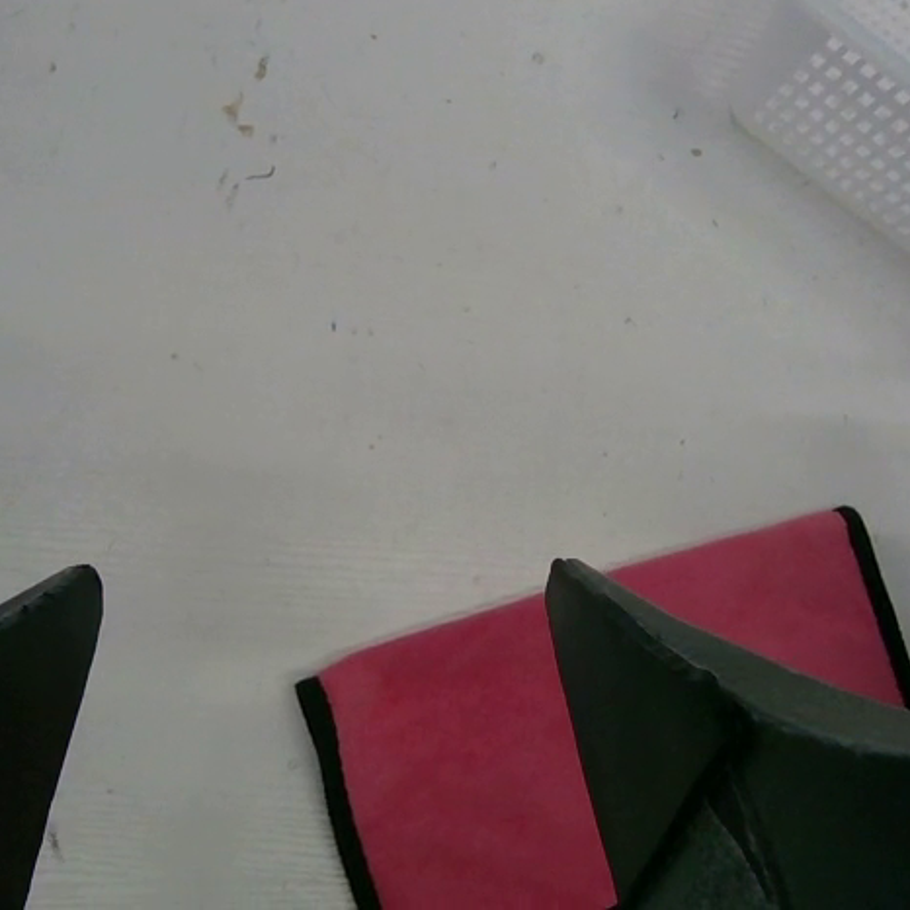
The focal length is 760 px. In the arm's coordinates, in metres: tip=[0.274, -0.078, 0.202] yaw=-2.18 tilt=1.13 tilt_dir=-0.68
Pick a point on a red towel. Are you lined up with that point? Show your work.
Red towel: at (440, 725)
Going straight down, the gripper lands at: (279, 627)
Error right in the image ≈ 0.070 m
Error up in the image ≈ -0.041 m
Image right, in the arm's axes = (cos(yaw), sin(yaw)) = (cos(-2.18), sin(-2.18)) = (-0.572, -0.820)
Image up, in the arm's axes = (-sin(yaw), cos(yaw)) = (0.820, -0.572)
Move = error right × image right + error up × image up = 0.070 × (-0.572, -0.820) + (-0.041) × (0.820, -0.572) = (-0.074, -0.034) m
Target = tip + move = (0.274, -0.078) + (-0.074, -0.034) = (0.200, -0.112) m
Length of the move = √((-0.074)² + (-0.034)²) = 0.081 m
Lined up (within 0.02 m)? 0.081 ≥ 0.02, so no
